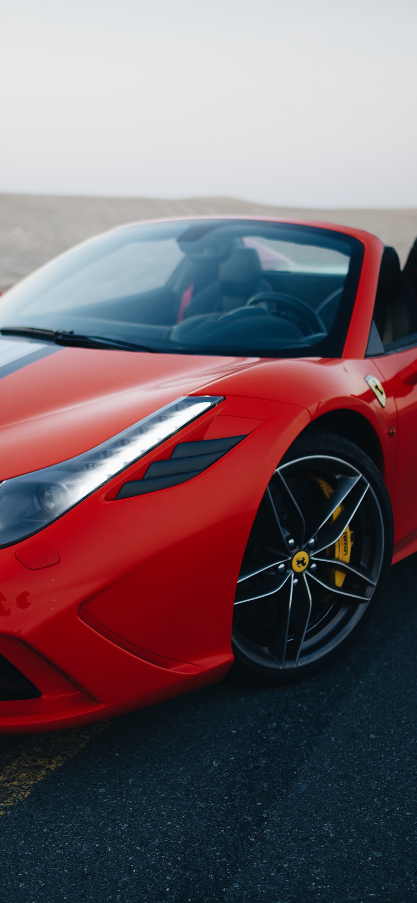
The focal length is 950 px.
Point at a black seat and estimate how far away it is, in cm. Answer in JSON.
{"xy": [230, 285], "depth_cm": 361.6}
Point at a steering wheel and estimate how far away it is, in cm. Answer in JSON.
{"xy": [290, 311], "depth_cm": 335.7}
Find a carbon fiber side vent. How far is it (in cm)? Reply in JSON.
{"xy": [180, 466], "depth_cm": 236.9}
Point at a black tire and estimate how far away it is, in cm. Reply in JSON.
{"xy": [311, 561], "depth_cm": 272.1}
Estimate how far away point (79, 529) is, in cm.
223.8
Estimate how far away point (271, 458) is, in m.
2.480
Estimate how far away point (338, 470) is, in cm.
276.0
